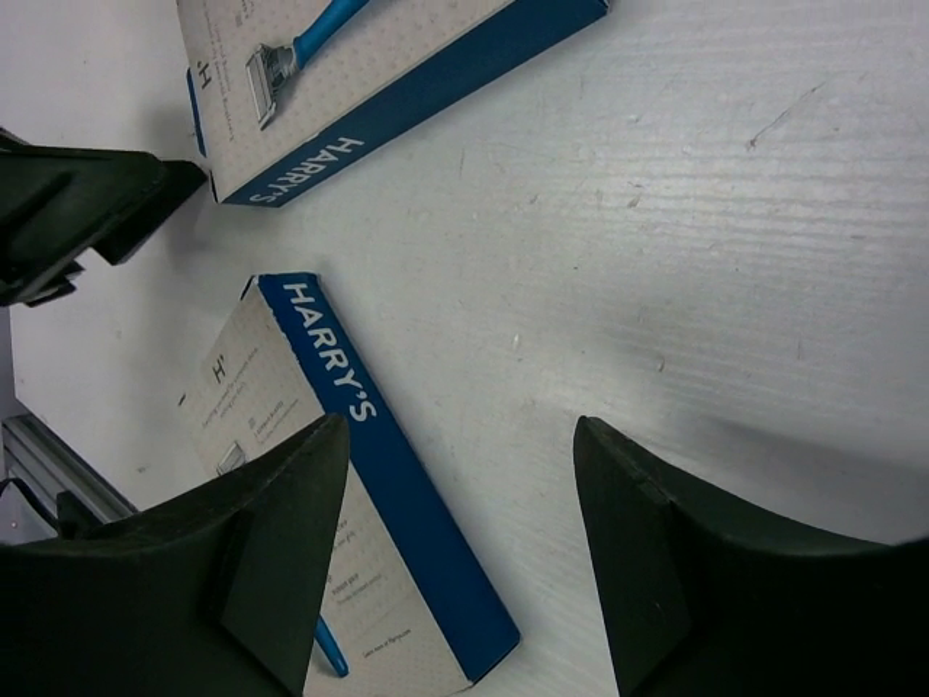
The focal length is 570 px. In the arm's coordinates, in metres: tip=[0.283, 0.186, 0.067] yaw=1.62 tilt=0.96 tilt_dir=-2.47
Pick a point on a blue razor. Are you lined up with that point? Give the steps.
Blue razor: at (272, 66)
Where the gripper would land if lowered straight down: (571, 380)
Offset right in the picture ~ -0.118 m
Offset up in the picture ~ 0.118 m
Picture right, in the arm's axes = (cos(yaw), sin(yaw)) = (cos(1.62), sin(1.62)) = (-0.049, 0.999)
Picture up, in the arm's axes = (-sin(yaw), cos(yaw)) = (-0.999, -0.049)
Move = offset right * picture right + offset up * picture up = -0.118 * (-0.049, 0.999) + 0.118 * (-0.999, -0.049) = (-0.112, -0.124) m
New position = tip + move = (0.283, 0.186) + (-0.112, -0.124) = (0.171, 0.062) m
Distance to move = sqrt((-0.112)**2 + (-0.124)**2) = 0.167 m
Lined up (within 0.02 m)? 0.167 >= 0.02, so no
